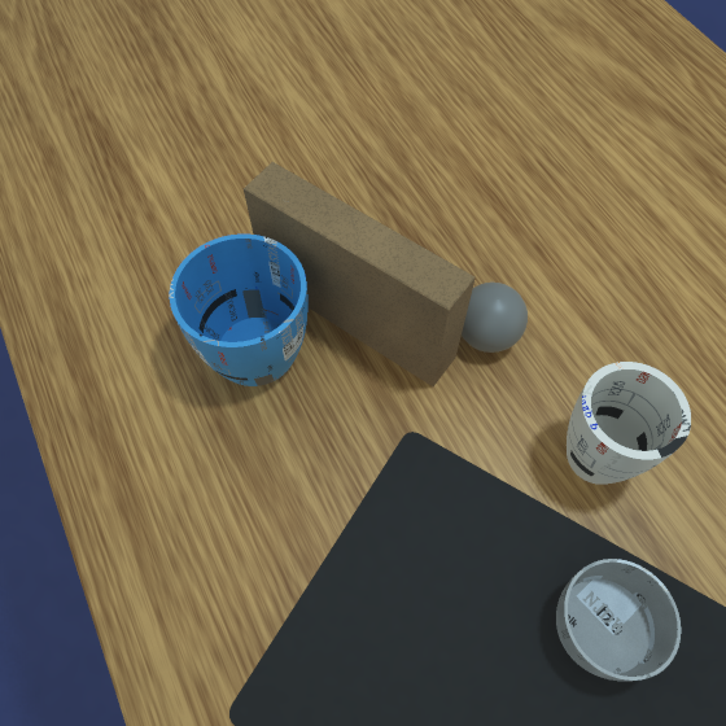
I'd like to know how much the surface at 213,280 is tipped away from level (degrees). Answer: 83°
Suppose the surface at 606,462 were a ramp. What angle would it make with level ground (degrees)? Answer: 86°
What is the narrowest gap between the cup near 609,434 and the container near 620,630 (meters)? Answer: 0.047 m
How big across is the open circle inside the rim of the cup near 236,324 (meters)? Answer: 0.076 m
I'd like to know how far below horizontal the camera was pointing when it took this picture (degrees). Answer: 62°
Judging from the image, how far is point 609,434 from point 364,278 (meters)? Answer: 0.190 m
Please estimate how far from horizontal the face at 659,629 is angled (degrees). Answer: 82°
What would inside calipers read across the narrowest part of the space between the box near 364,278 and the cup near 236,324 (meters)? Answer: 0.008 m
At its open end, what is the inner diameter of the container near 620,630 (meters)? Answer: 0.058 m
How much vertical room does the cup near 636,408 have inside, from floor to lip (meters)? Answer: 0.071 m
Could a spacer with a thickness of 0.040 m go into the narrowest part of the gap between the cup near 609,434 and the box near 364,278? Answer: Yes
